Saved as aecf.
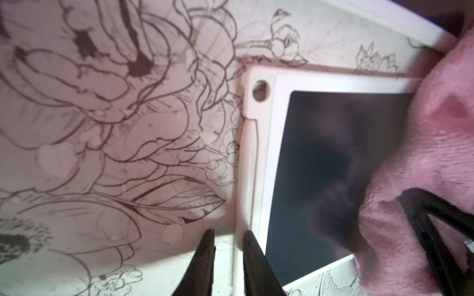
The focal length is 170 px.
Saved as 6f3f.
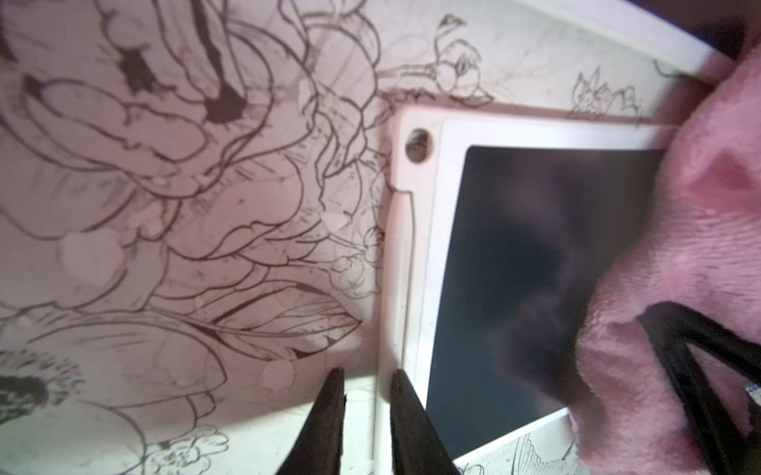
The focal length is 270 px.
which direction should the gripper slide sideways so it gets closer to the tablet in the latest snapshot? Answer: Right.
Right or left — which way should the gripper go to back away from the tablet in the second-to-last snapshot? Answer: Left.
